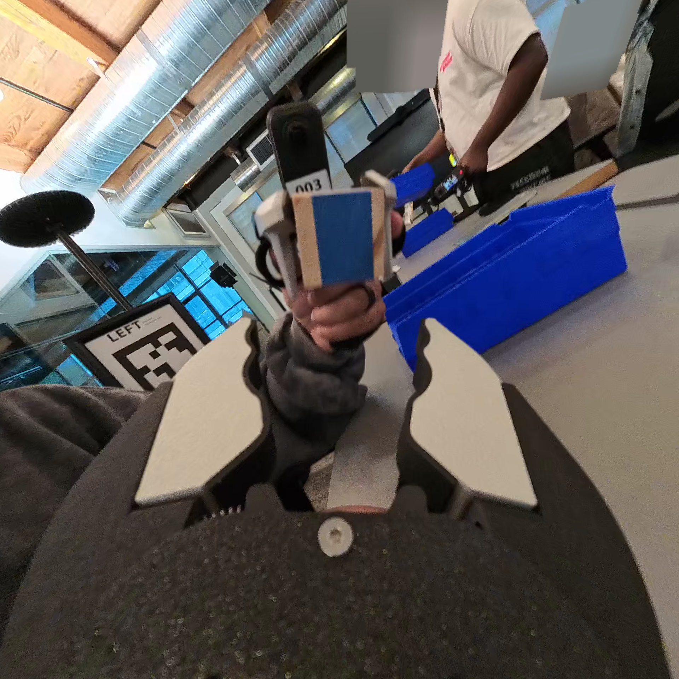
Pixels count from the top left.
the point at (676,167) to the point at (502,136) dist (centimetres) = 67.9
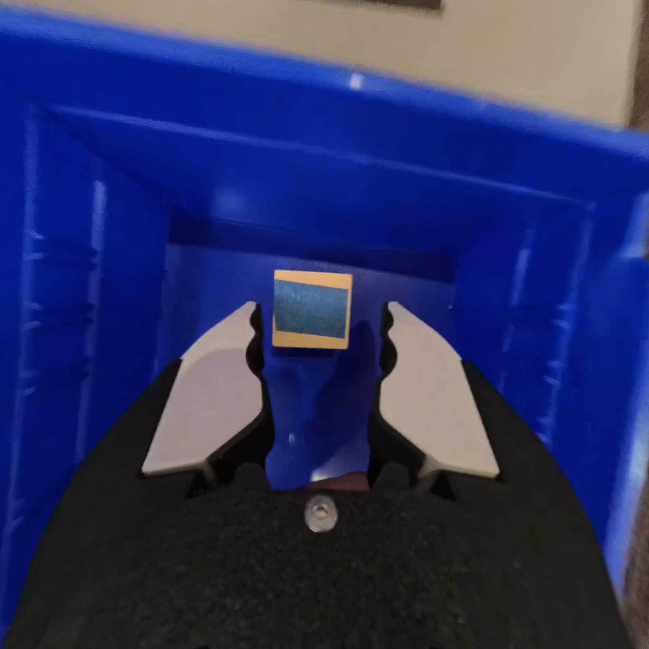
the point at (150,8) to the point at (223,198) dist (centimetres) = 13.3
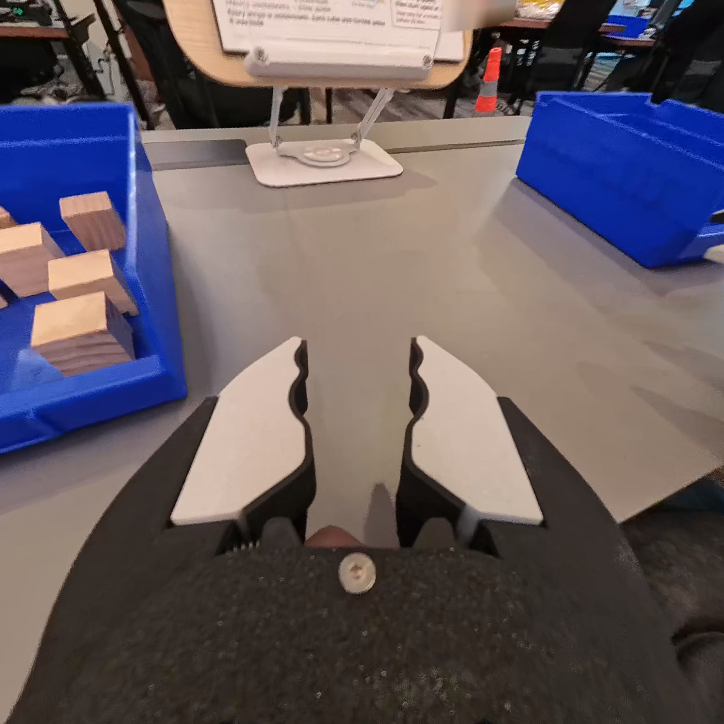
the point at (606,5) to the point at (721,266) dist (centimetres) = 299.5
